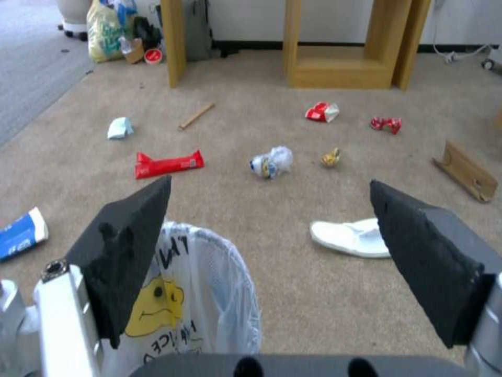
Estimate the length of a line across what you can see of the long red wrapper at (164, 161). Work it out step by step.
Real span: about 22.3 cm
Opposite edges: (135, 166), (201, 155)
Span in pixels = sqrt((201 - 135)^2 + (166 - 155)^2) = 67 px
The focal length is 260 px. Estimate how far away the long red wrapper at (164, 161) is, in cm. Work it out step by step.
Distance = focal length * real span / span in pixels = 260 * 22.3 / 67 = 86.5 cm
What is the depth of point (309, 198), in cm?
81.7
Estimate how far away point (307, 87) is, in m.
1.429
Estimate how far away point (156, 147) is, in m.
1.006
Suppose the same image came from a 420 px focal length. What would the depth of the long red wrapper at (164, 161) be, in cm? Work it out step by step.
Distance = focal length * real span / span in pixels = 420 * 22.3 / 67 = 139.8 cm
